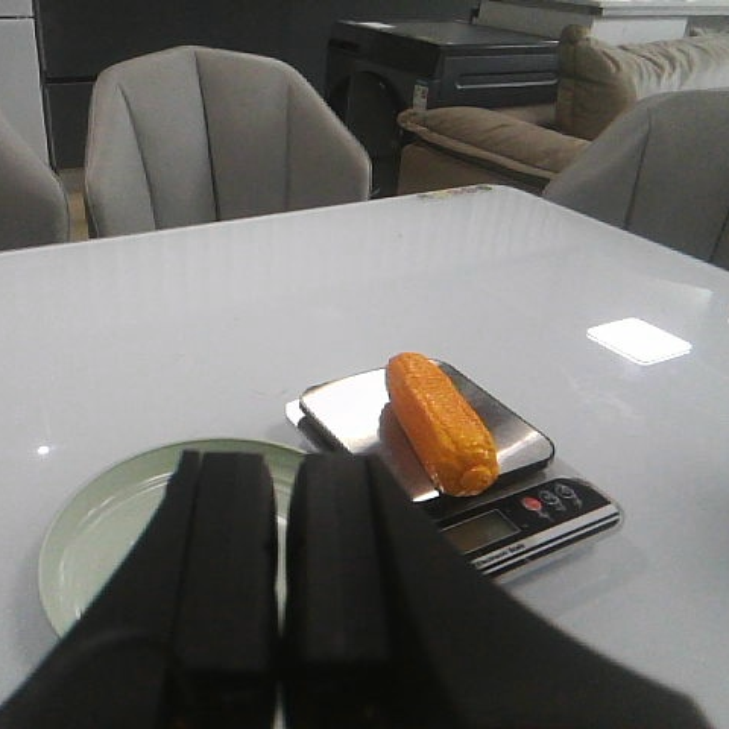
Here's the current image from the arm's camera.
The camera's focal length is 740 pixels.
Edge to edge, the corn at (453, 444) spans 4.3 centimetres.
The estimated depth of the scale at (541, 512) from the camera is 46.9 centimetres.
